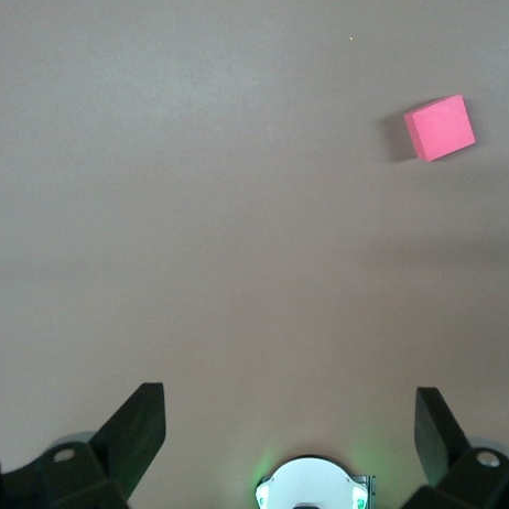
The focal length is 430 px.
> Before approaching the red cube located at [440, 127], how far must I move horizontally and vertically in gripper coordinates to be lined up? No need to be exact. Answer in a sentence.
Move the gripper 15 cm to the right and 17 cm up.
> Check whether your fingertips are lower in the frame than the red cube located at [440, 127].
Yes.
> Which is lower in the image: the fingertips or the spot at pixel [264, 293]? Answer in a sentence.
In the image, the fingertips appear lower than the spot at pixel [264, 293].
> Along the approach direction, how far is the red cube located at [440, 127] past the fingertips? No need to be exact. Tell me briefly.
Approximately 35 cm.
